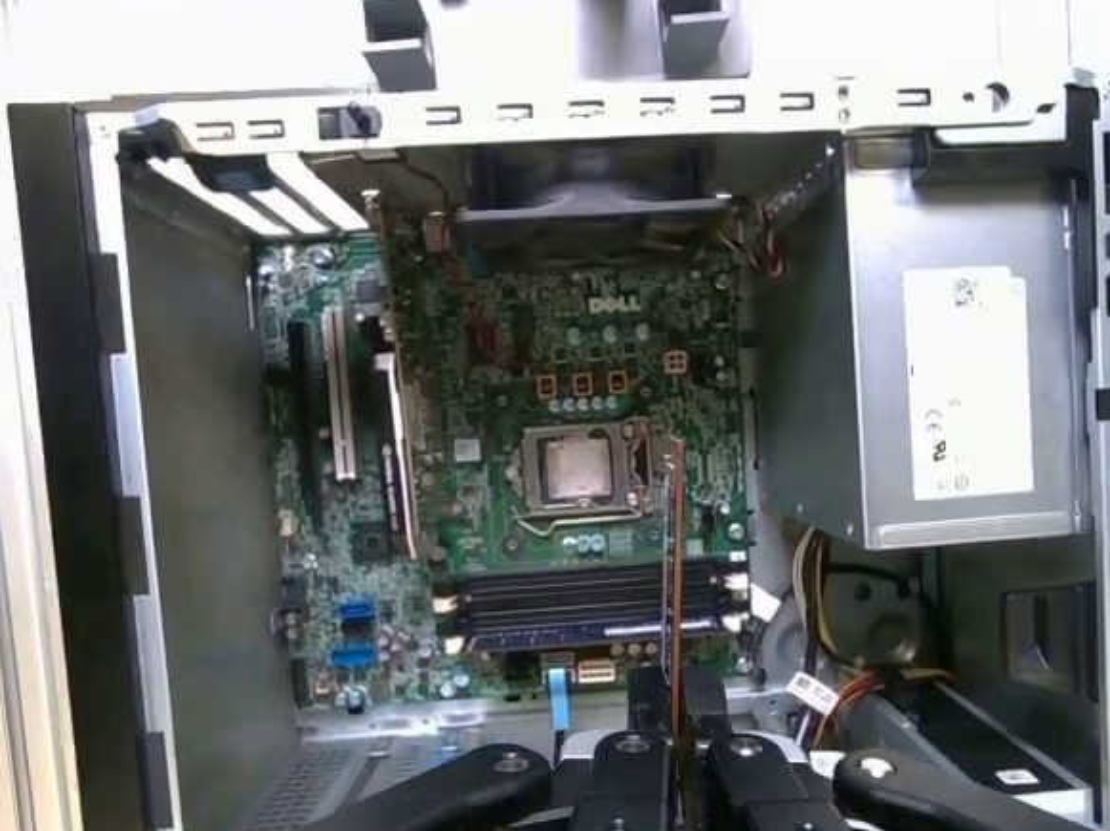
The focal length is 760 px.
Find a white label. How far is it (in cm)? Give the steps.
Location: (967, 339)
Endpoints: (964, 269), (974, 495)
Size in the image = √((974 - 964)² + (495 - 269)²) = 226 px
True size ≈ 7.7 cm
Distance = focal length × true size / size in the image = 760 × 7.7 / 226 = 25.9 cm
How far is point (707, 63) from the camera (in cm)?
39.7
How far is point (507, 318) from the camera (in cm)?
39.0
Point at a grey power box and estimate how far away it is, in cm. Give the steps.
Location: (921, 398)
Endpoints: (916, 184), (925, 545)
Size in the image = √((925 - 916)² + (545 - 184)²) = 361 px
True size ≈ 12.3 cm
Distance = focal length × true size / size in the image = 760 × 12.3 / 361 = 25.9 cm
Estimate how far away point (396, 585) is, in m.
0.395
